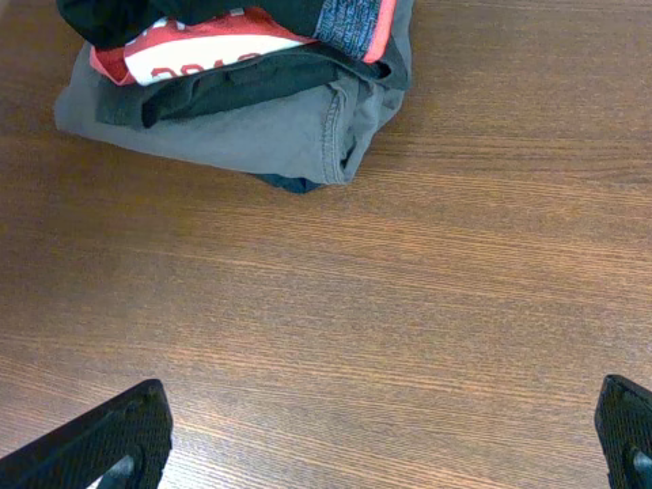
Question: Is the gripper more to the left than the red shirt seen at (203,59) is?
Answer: nope

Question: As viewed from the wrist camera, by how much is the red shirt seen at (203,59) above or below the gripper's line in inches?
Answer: A correction of 2.2 inches up.

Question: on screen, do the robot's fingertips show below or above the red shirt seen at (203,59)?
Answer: The robot's fingertips appear below the red shirt seen at (203,59) in the image.

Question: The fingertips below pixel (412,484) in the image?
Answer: Nope.

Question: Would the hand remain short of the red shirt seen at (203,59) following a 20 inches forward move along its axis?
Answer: nope

